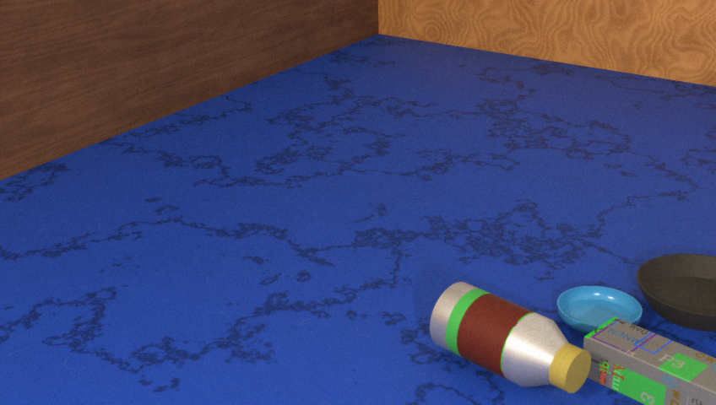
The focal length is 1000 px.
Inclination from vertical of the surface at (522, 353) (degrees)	23°
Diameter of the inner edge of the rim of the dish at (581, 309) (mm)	61 mm
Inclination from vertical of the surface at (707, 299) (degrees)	90°
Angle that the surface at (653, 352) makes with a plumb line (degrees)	90°
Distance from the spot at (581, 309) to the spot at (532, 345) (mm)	131 mm
